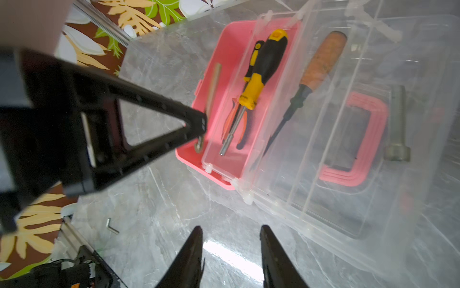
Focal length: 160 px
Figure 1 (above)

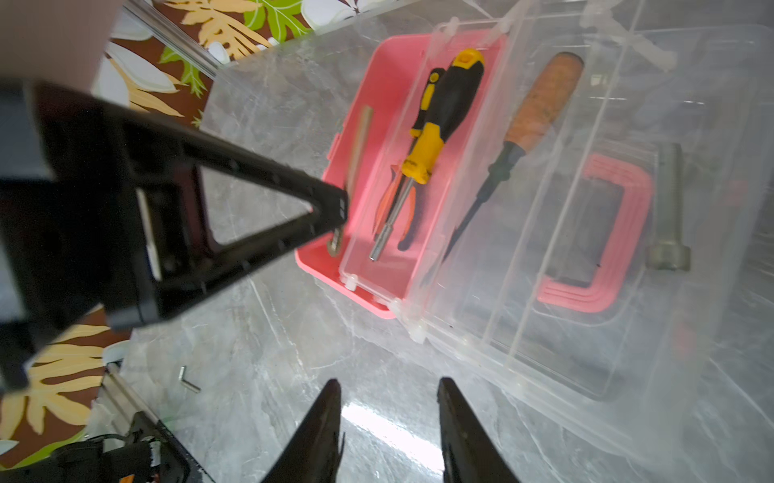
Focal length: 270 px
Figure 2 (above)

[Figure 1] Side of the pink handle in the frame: right.
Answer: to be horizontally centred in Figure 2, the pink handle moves left.
